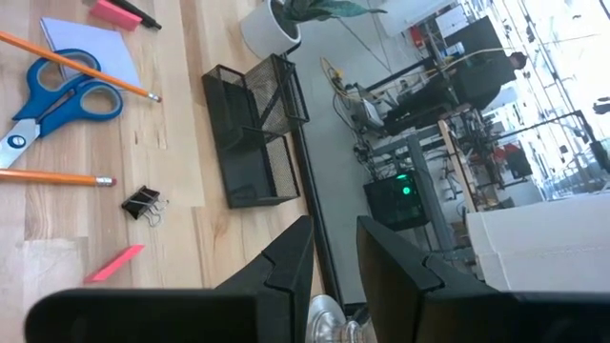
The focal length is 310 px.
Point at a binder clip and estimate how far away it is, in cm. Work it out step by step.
Pixel: (143, 204)
Edges: (129, 197), (161, 212)
Apparent size = sqrt((161 - 129)^2 + (212 - 197)^2) = 35 px
True size: about 3.7 cm
Depth = focal length * true size / apparent size = 310 * 3.7 / 35 = 32.8 cm
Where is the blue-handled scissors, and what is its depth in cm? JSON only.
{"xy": [39, 120], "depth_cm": 26.6}
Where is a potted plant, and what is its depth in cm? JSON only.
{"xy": [270, 25], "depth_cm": 55.6}
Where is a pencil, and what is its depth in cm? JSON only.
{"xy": [86, 70], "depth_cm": 30.0}
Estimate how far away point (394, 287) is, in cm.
7.2
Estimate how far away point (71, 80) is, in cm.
29.3
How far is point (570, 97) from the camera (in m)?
3.082
